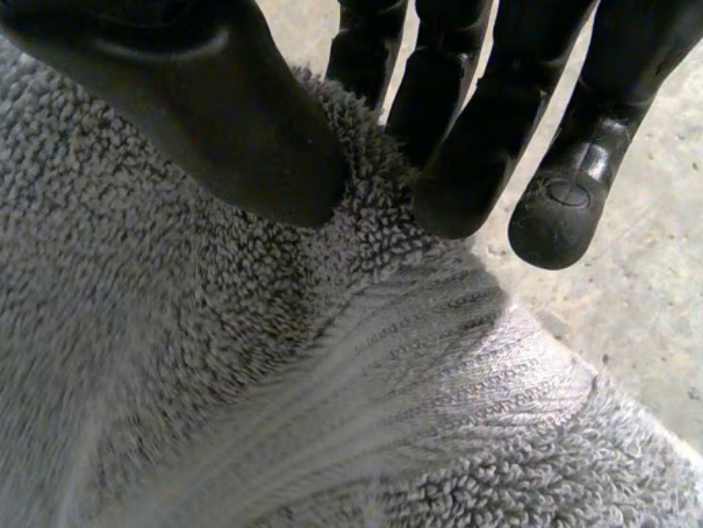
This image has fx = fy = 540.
Where along the depth axis is the point at x=694, y=377, counting from the camera? 62.6 centimetres
Camera-to-point at x=283, y=40 range? 81.3 centimetres
Is the camera more than 31 centimetres away from the point at x=669, y=419? yep
How far is the point at x=669, y=419 to the point at x=699, y=383? 5.9 centimetres
Estimate how far from the lens the point at x=699, y=383 is. 62.5 centimetres
